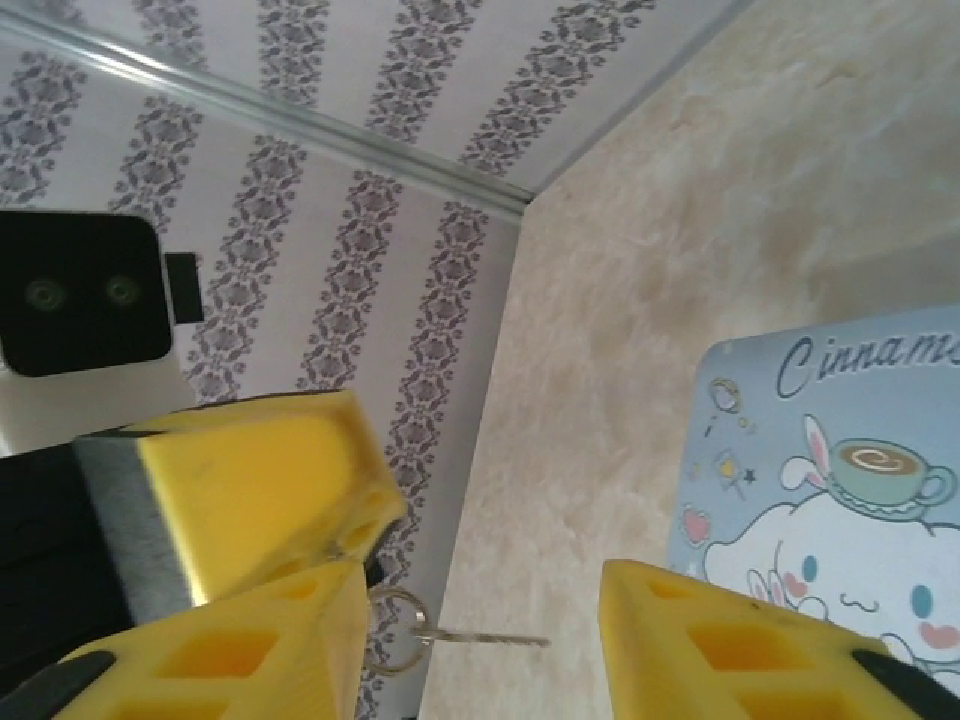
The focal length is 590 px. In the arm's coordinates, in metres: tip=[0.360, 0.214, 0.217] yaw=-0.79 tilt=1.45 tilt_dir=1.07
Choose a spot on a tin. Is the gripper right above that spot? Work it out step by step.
Tin: at (840, 480)
Going straight down, the gripper lands: right of the image
Error right in the image ≈ -0.015 m
Error up in the image ≈ 0.064 m
Image right, in the arm's axes = (cos(yaw), sin(yaw)) = (cos(-0.79), sin(-0.79)) = (0.704, -0.710)
Image up, in the arm's axes = (-sin(yaw), cos(yaw)) = (0.710, 0.704)
Move = error right · image right + error up · image up = -0.015 · (0.704, -0.710) + 0.064 · (0.710, 0.704) = (0.035, 0.056) m
Goal = tip + move = (0.360, 0.214) + (0.035, 0.056) = (0.395, 0.270) m
Length of the move = √(0.035² + 0.056²) = 0.066 m
Lined up (within 0.02 m)? 0.066 ≥ 0.02, so no
